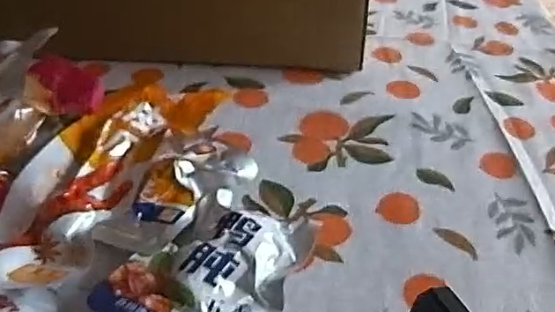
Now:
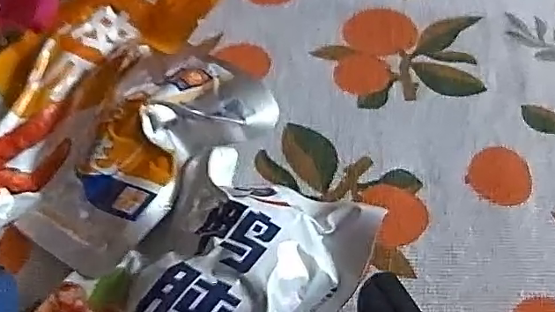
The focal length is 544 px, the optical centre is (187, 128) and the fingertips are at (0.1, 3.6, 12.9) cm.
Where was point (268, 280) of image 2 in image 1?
[256, 252]
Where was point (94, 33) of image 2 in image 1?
[137, 118]
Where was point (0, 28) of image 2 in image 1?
[62, 110]
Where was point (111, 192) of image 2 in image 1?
[154, 211]
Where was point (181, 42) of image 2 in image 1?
[195, 128]
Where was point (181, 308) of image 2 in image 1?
[207, 265]
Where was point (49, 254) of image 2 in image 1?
[114, 247]
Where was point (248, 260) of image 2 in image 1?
[244, 241]
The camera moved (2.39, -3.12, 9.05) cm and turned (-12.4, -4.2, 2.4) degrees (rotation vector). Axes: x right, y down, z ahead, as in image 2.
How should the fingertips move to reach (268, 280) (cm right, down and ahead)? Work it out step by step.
Same point in image 1: (256, 252)
Lens distortion: small
Without the rotation = (256, 252) rotated by (12.4, 4.2, -2.4) degrees = (298, 129)
Parallax in y = 129 - 280 = -151 px
Pixels from centre = 129 - 128 = 1 px
Depth = (focal length * move down - pixels from centre * move ahead) / parallax = (544 * (-3.12) - 1 * 9.05) / (-151) = (-1697.28 - 9.05) / (-151) = -1706.33 / (-151) = 11.3 cm
Right of the camera = (x - centre x) * depth / focal length = (268 - 187) * 11.3 / 544 = 1.7 cm
Down from the camera = (y - centre y) * depth / focal length = (280 - 128) * 11.3 / 544 = 3.2 cm
Offset = (right, down, depth) - fingertips = (1.7, 3.2, 11.3) - (0.1, 3.6, 12.9) = (1.6, -0.4, -1.6) cm
Would closing now pinch that exact spot? yes
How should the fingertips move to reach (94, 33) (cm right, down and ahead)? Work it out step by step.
Same point in image 1: (137, 118)
Lens distortion: small
Without the rotation = (137, 118) rotated by (12.4, 4.2, -2.4) degrees = (173, -1)
Parallax in x = 173 - 94 = 79 px
Pixels from centre = 173 - 187 = -14 px
Depth = (focal length * move right - pixels from centre * move ahead) / parallax = (544 * 2.39 - (-14) * 9.05) / 79 = (1300.16 - (-126.7)) / 79 = 1426.86 / 79 = 18.1 cm
Right of the camera = (x - centre x) * depth / focal length = (94 - 187) * 18.1 / 544 = -3.1 cm
Down from the camera = (y - centre y) * depth / focal length = (33 - 128) * 18.1 / 544 = -3.2 cm
Offset = (right, down, depth) - fingertips = (-3.1, -3.2, 18.1) - (0.1, 3.6, 12.9) = (-3.2, -6.8, 5.2) cm
Would closing now pinch that exact spot? no
